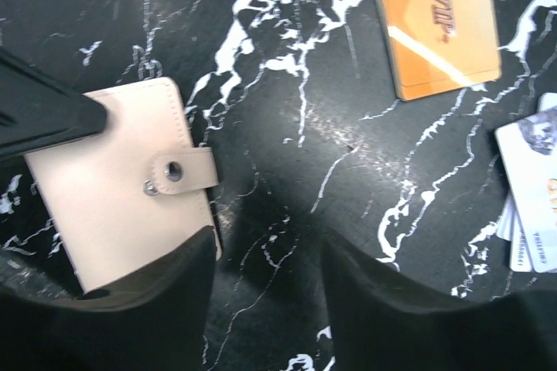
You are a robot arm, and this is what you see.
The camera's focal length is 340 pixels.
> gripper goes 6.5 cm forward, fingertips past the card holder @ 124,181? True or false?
True
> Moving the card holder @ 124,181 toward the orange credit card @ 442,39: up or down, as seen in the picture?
Up
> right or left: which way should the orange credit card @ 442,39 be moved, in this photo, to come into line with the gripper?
Left
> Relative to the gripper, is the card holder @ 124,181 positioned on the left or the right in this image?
Left
